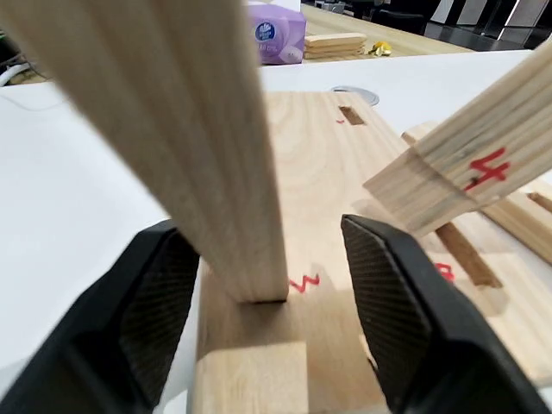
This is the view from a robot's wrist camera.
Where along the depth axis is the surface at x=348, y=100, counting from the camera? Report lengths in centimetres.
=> 26 centimetres, roughly.
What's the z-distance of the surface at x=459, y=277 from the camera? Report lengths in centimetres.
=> It's about 12 centimetres away.
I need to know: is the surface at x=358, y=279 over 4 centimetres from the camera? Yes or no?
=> yes
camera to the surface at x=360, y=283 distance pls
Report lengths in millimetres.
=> Looks like 83 millimetres.
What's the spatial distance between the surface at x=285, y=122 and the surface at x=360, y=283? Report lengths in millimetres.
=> 164 millimetres or so.
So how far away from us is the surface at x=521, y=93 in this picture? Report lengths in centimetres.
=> Roughly 9 centimetres from the viewpoint.
